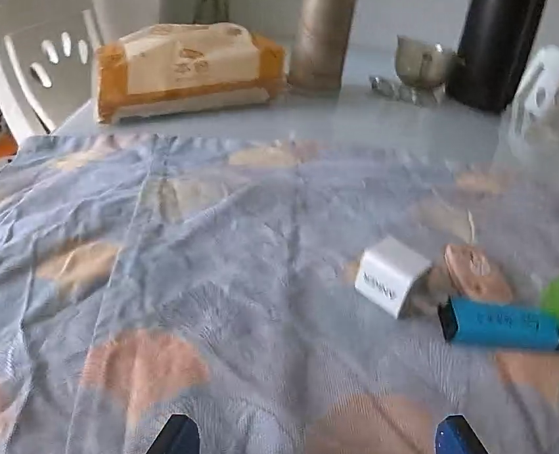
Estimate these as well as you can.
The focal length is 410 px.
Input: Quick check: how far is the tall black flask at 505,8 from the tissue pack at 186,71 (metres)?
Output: 0.487m
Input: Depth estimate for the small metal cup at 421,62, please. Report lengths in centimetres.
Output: 59.1cm
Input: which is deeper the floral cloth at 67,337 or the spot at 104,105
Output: The spot at 104,105
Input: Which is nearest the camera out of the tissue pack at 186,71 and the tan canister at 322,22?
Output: The tissue pack
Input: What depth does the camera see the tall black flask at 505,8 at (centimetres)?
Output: 49.6cm
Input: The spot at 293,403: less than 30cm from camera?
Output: Yes
